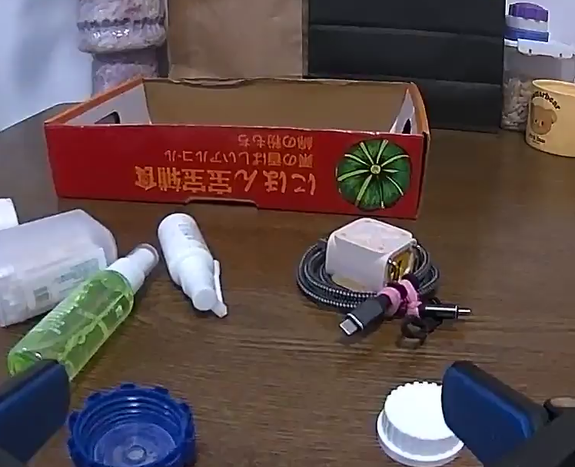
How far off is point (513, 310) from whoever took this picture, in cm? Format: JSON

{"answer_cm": 33.2}

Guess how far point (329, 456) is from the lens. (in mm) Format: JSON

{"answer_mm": 231}

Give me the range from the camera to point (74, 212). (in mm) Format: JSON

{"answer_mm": 361}

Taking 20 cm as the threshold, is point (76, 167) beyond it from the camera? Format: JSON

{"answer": true}

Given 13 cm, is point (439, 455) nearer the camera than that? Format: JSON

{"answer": false}

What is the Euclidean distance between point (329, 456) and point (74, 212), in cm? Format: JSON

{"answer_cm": 23.3}

